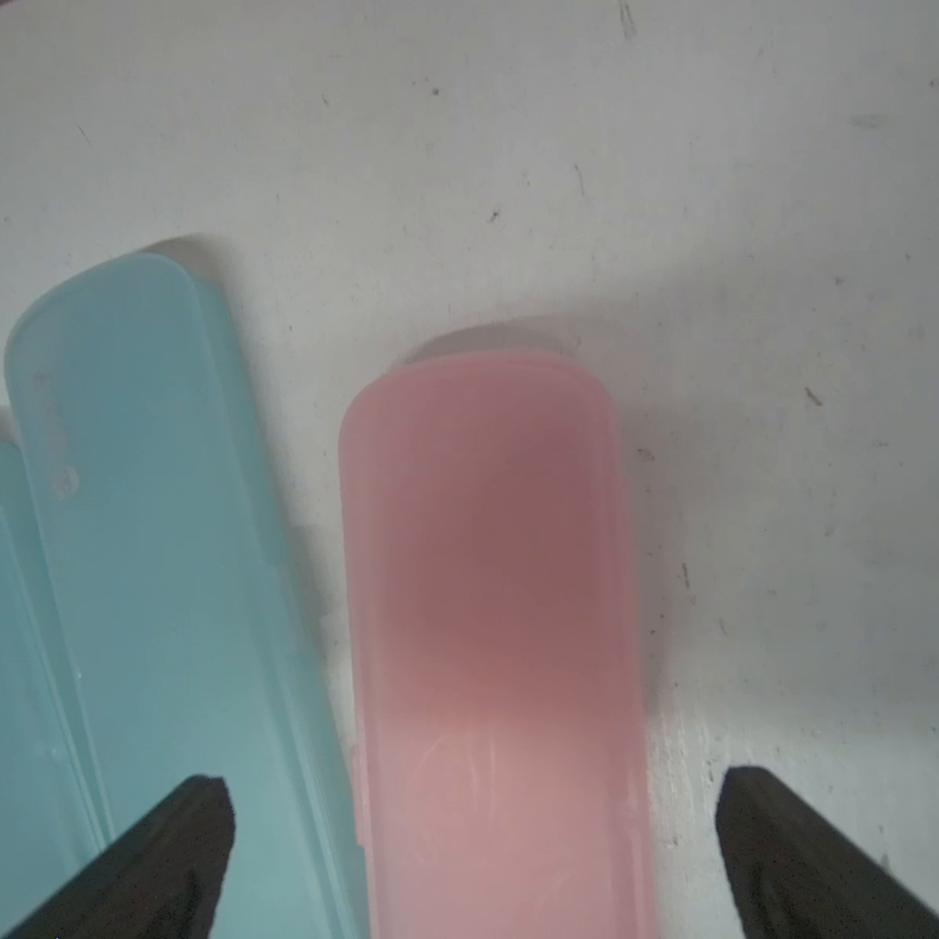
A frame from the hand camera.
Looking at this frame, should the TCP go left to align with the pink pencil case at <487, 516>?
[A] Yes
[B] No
[B]
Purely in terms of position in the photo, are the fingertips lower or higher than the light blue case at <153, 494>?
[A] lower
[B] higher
[A]
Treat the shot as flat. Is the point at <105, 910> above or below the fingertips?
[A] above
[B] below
[B]
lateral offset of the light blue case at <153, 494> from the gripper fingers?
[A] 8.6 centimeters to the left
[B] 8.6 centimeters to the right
[A]
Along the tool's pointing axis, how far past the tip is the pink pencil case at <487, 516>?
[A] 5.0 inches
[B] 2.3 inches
[B]
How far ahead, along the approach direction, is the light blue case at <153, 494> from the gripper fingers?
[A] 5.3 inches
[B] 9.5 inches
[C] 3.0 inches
[C]
